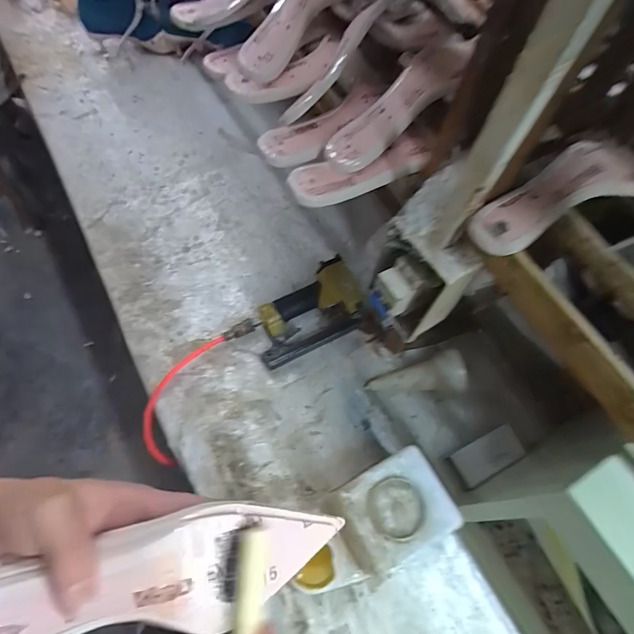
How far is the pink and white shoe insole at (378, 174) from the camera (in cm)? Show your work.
Endpoints: (292, 193), (429, 149)
True span ≈ 15.0 cm
Span in pixels = √((429 − 292)² + (193 − 149)²) = 144 px
Focal length ≈ 410 px
Depth = focal length × true span / span in pixels = 410 × 15.0 / 144 = 42.7 cm
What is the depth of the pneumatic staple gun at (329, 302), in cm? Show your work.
Endpoints: (260, 355), (361, 305)
True span ≈ 18.6 cm
Span in pixels = √((361 − 260)² + (355 − 305)²) = 113 px
Depth = focal length × true span / span in pixels = 410 × 18.6 / 113 = 67.5 cm
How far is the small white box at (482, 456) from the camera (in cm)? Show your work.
Endpoints: (457, 474), (517, 437)
True span ≈ 10.1 cm
Span in pixels = √((517 − 457)² + (474 − 437)²) = 70 px
Depth = focal length × true span / span in pixels = 410 × 10.1 / 70 = 59.2 cm
